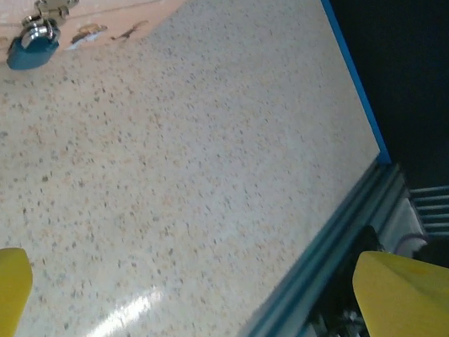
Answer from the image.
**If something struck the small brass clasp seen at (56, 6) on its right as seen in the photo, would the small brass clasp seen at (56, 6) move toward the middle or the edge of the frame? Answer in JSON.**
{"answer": "the edge"}

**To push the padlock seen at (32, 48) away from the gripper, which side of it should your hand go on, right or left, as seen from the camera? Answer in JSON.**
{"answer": "right"}

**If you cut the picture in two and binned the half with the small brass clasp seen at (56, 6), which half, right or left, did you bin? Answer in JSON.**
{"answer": "left"}

